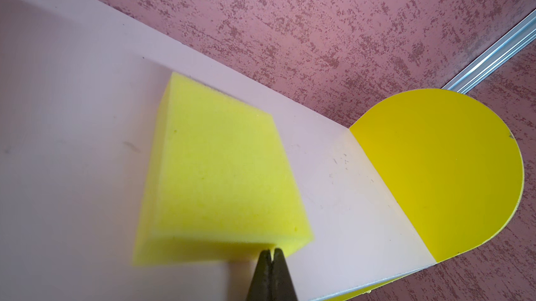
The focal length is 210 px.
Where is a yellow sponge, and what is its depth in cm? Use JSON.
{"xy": [220, 175], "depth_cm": 9.5}
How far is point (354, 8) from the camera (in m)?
0.314
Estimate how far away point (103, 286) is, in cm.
6.7
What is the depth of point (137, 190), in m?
0.092
